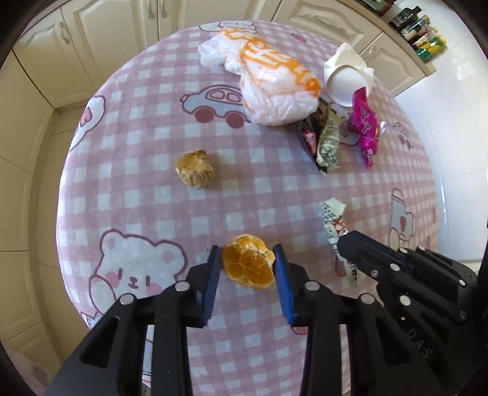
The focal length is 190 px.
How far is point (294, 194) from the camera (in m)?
0.146
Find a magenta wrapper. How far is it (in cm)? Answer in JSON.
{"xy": [366, 128], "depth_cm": 15.0}
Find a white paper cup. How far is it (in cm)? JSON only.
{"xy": [348, 81], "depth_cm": 14.8}
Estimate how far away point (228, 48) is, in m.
0.120
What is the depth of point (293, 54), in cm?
17.8
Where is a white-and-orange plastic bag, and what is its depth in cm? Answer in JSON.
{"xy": [271, 82], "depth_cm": 11.2}
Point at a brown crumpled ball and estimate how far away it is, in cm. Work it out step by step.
Position in the image: (195, 167)
Edges: (179, 178), (210, 162)
Size in pixels = √((210 - 179)² + (178 - 162)²) = 35 px
Real size ≈ 2.2 cm
Distance from the camera = focal length · real size / size in pixels = 190 · 2.2 / 35 = 11.9 cm
